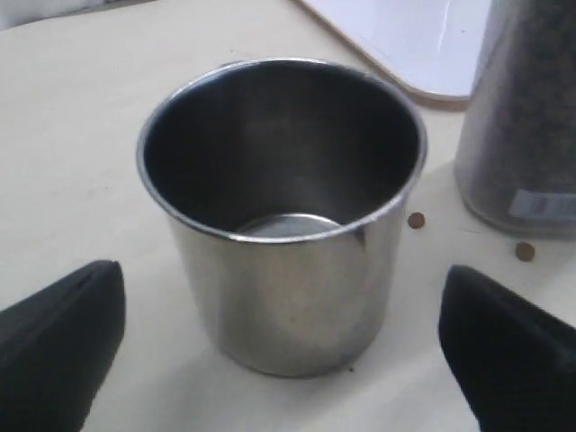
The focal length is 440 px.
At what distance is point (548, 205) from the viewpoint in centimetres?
17.7

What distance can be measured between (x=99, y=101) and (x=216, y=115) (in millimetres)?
166

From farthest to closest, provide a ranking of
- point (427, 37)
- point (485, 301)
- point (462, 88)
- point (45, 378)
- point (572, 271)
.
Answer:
point (427, 37) > point (462, 88) > point (572, 271) > point (485, 301) > point (45, 378)

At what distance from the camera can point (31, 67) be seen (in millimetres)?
330

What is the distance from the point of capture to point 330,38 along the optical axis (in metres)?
0.34

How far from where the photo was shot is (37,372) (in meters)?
0.06

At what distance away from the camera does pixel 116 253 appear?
0.656 feet

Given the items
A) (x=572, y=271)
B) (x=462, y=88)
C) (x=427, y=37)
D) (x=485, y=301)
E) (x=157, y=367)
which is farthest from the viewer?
(x=427, y=37)

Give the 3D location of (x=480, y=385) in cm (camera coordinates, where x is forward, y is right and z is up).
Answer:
(7.5, 3.2, -3.2)

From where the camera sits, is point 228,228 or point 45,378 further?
point 228,228

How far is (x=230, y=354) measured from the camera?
157mm

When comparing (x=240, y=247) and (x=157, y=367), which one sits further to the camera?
(x=157, y=367)

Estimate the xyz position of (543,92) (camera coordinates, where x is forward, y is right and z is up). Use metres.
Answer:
(0.149, 0.086, 0.034)

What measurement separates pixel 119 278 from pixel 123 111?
20.6 centimetres

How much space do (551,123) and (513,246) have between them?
60 millimetres

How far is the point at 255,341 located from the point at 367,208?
71mm

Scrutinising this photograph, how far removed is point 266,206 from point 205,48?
0.19 metres

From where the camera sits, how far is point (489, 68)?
6.79 inches

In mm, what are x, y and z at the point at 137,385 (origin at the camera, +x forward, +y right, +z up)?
(100, -33, -42)

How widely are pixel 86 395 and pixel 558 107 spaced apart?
0.517 feet

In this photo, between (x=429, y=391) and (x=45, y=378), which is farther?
(x=429, y=391)

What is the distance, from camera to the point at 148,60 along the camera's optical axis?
12.85 inches

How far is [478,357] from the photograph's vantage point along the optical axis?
7.8cm
